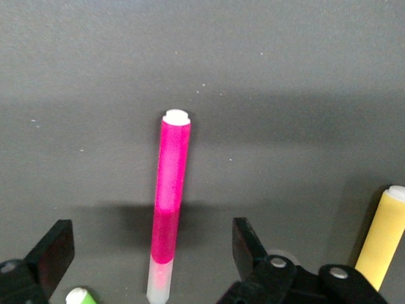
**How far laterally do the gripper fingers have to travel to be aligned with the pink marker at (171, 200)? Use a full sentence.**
In the left-right direction, the pink marker at (171, 200) is displaced from the claw by 1.0 centimeters to the right.

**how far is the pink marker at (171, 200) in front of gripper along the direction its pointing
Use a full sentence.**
Projected onto the approach axis, the distance from the fingertips to the pink marker at (171, 200) comes to 0.6 centimeters.

